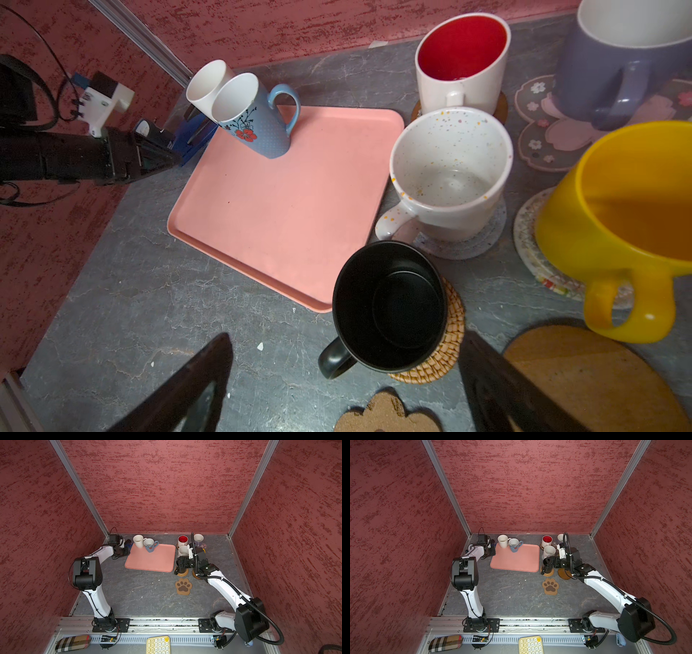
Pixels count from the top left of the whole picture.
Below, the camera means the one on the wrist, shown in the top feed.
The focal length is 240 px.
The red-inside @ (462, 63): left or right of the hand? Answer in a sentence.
For alignment with the red-inside @ (462, 63), the direction of travel is right.
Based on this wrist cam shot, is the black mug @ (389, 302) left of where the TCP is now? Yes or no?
no
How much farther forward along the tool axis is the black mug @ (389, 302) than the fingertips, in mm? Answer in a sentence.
Measured along the approach axis, the fingertips are short of the black mug @ (389, 302) by 122 mm.
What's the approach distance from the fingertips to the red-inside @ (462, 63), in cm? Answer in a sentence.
Only counting the approach direction, the red-inside @ (462, 63) is forward of the fingertip plane by 25.8 cm.
